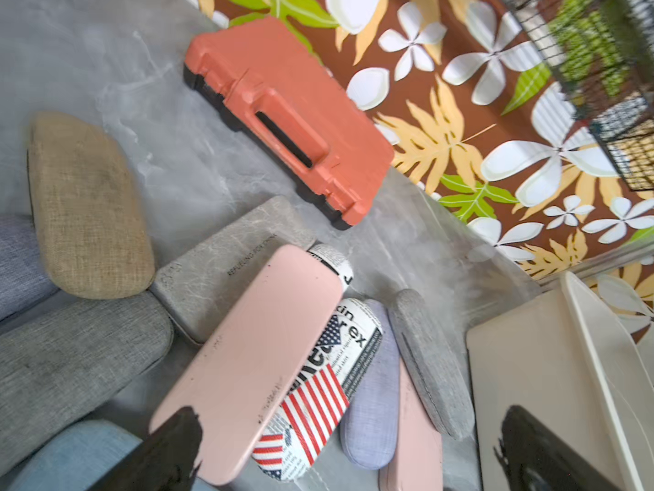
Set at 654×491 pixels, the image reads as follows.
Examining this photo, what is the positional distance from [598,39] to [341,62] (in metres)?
0.371

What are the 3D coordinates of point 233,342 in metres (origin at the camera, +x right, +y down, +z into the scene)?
(-0.068, 0.067, 0.231)

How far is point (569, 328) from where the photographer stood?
0.354 m

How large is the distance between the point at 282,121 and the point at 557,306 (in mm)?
415

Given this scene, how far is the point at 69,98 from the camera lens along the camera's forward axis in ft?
0.963

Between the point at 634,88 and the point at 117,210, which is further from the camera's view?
the point at 634,88

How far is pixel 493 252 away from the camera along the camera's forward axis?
725 millimetres

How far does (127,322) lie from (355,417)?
206mm

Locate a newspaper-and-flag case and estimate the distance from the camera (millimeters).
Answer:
(321, 397), 262 millimeters

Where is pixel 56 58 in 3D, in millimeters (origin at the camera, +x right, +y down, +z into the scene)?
(-246, -160, 304)

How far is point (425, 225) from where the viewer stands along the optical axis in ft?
1.897

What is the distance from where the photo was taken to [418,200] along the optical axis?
0.600 m

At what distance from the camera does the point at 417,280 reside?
0.488 m

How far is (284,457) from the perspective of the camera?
0.784 feet

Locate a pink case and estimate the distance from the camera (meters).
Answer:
[254, 360], 0.230 meters

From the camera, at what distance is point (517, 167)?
60.0cm

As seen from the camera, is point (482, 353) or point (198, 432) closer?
point (198, 432)

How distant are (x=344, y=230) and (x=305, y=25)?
0.305m

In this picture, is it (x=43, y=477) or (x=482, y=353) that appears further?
(x=482, y=353)
